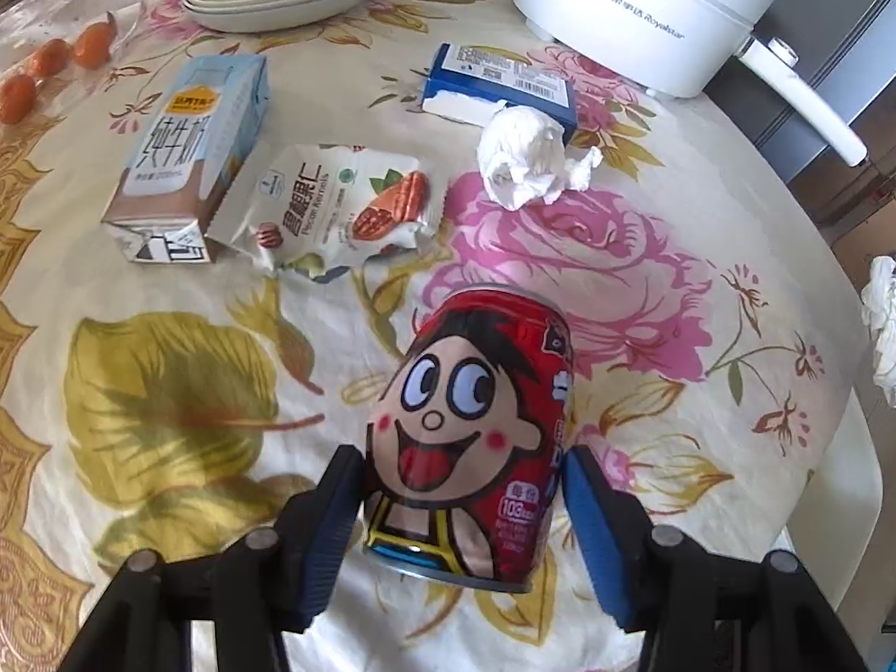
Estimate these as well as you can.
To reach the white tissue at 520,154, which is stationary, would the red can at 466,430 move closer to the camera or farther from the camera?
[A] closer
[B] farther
B
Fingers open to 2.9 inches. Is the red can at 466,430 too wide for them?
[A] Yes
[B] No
B
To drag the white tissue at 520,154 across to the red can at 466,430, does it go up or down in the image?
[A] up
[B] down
B
